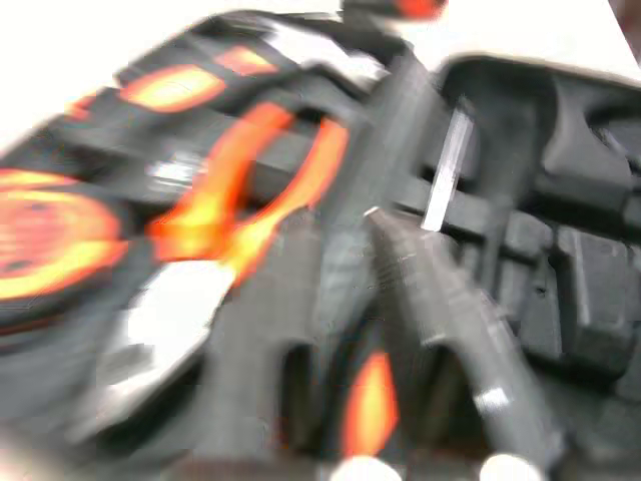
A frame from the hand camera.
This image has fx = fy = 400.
1. Is the camera closer to point (121, 185) than to point (67, 338)? True or false?
False.
2. If I'm looking through this camera, how far away is point (462, 115) in centimetres?
The depth is 15.6 cm.
3. Compare point (161, 313) with point (371, 143): which one is closer to the camera?
The closer one is point (161, 313).
